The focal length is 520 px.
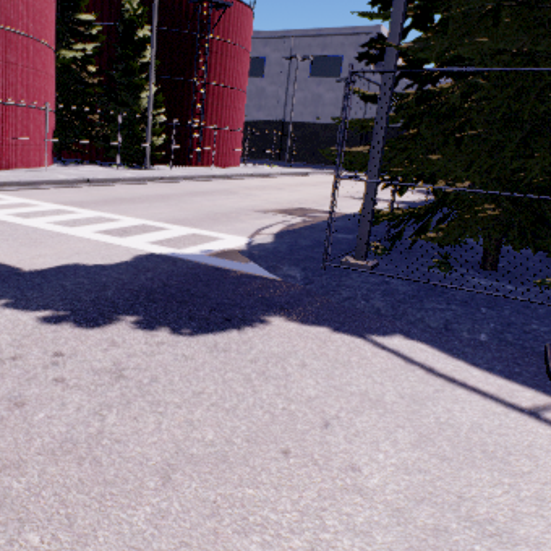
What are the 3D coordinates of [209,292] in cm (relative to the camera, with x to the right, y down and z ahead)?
(-94, 23, 709)

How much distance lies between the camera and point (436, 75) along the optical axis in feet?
33.9

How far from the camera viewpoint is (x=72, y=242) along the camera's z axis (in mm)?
9195

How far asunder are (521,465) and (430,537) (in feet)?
4.01

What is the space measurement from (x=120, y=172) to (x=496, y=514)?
84.9ft

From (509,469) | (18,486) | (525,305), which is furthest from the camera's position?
(525,305)

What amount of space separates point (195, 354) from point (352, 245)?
22.5 feet

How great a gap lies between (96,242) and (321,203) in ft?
41.5

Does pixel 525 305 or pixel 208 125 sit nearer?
pixel 525 305

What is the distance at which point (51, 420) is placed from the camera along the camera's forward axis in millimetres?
3491

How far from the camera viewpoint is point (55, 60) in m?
27.7

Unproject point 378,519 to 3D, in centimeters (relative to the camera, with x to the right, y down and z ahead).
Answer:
(55, 138, 312)

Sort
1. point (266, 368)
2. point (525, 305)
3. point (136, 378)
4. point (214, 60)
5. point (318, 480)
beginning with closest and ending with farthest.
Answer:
1. point (318, 480)
2. point (136, 378)
3. point (266, 368)
4. point (525, 305)
5. point (214, 60)

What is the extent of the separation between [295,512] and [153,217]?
10.9 m

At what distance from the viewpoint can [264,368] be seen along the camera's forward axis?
193 inches

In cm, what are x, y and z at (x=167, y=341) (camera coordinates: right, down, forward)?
(-113, 67, 521)

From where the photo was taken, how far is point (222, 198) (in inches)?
759

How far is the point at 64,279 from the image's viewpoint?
6.83m

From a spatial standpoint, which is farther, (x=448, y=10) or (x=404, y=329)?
(x=448, y=10)

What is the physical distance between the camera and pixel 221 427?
379 cm

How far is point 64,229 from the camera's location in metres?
10.3

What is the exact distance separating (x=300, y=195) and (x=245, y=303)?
17.3m

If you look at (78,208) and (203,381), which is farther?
(78,208)
